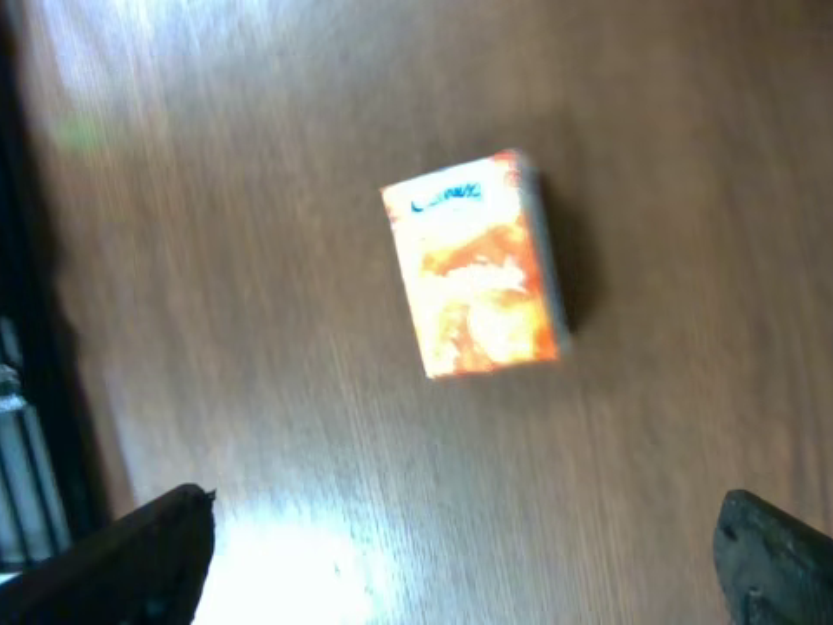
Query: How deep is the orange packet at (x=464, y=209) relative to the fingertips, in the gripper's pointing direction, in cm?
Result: roughly 12.1 centimeters
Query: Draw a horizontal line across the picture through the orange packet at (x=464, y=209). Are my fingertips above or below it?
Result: below
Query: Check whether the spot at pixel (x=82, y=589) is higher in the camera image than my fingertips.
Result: no
